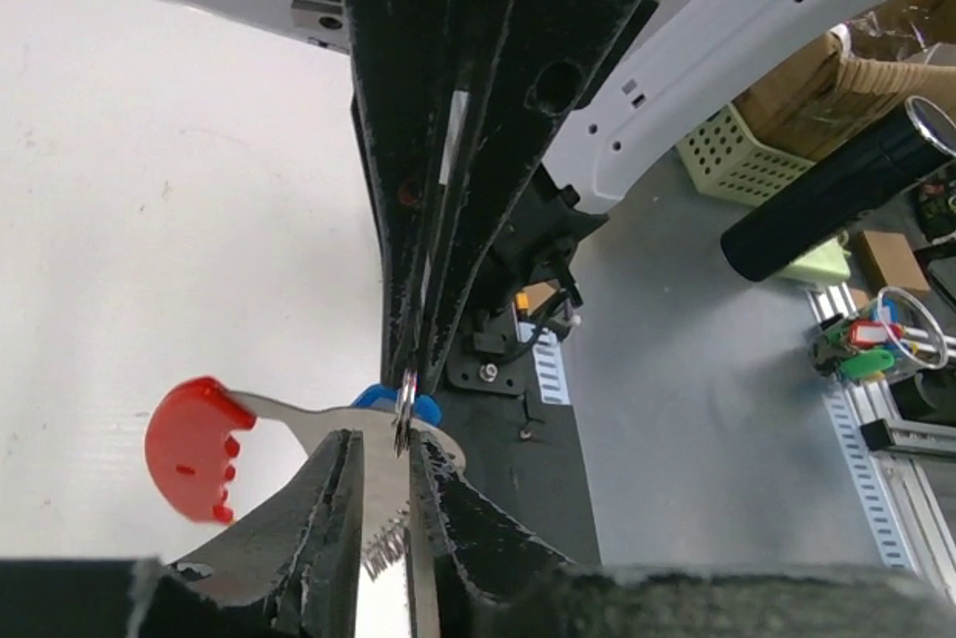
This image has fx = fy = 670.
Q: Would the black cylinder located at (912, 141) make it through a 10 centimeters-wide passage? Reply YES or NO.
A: YES
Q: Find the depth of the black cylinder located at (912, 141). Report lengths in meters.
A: 0.581
